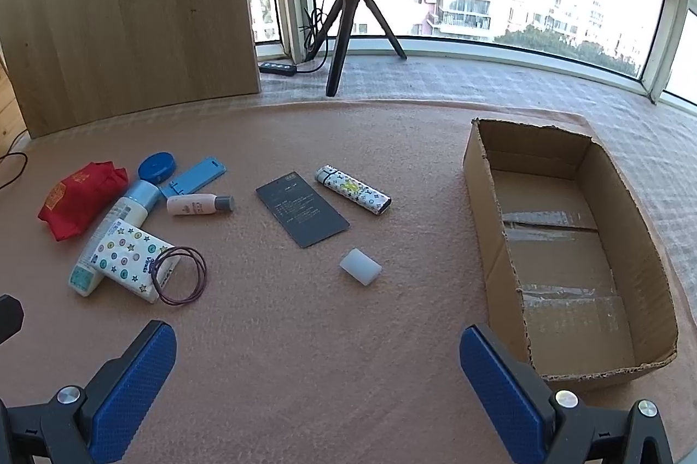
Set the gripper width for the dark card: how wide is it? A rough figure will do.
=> 50 mm
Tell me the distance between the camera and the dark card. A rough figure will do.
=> 328 mm
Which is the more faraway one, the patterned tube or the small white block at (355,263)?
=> The patterned tube
